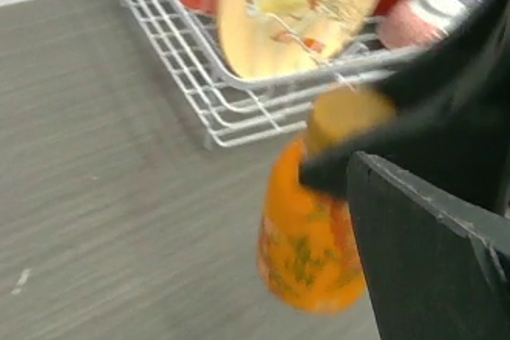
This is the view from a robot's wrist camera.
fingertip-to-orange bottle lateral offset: Right: 0.064 m
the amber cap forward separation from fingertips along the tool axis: 0.078 m
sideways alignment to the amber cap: Right: 0.073 m
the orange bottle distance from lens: 0.292 m
